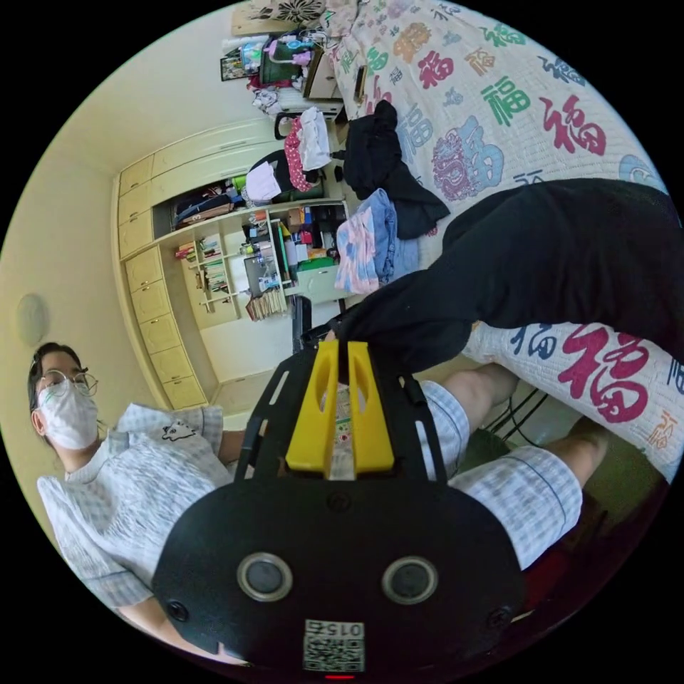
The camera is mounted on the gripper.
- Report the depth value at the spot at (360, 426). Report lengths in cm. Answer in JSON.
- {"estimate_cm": 7.1}
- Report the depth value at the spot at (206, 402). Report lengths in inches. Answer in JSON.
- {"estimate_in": 82.3}
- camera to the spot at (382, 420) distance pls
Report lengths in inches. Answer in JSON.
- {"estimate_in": 2.9}
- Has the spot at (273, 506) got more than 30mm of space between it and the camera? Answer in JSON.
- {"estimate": true}
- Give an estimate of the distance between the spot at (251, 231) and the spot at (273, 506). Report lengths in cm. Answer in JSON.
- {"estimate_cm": 243.3}
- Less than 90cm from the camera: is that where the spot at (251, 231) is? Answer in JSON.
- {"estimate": false}
